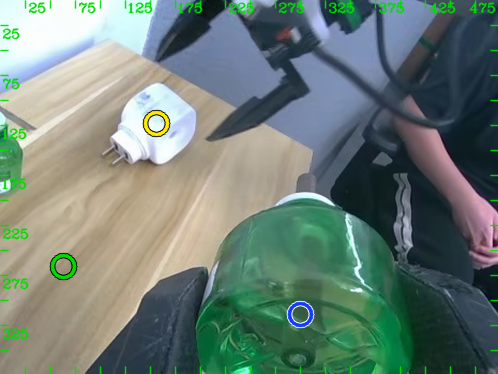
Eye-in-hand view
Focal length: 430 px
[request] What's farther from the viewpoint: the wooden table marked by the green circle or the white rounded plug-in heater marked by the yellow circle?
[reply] The white rounded plug-in heater
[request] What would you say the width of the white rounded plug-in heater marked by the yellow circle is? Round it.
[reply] 6 cm
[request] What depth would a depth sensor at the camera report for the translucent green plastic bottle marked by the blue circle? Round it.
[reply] 8 cm
